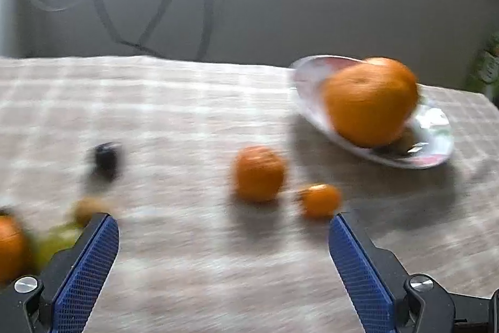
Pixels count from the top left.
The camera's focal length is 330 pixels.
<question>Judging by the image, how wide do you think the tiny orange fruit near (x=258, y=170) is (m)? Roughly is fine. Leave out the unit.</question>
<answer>0.03</answer>
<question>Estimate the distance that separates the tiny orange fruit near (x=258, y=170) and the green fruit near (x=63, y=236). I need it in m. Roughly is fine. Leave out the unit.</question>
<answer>0.13</answer>
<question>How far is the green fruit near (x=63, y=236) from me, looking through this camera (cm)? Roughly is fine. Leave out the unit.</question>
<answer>16</answer>
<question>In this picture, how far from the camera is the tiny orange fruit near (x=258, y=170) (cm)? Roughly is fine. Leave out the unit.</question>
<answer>21</answer>
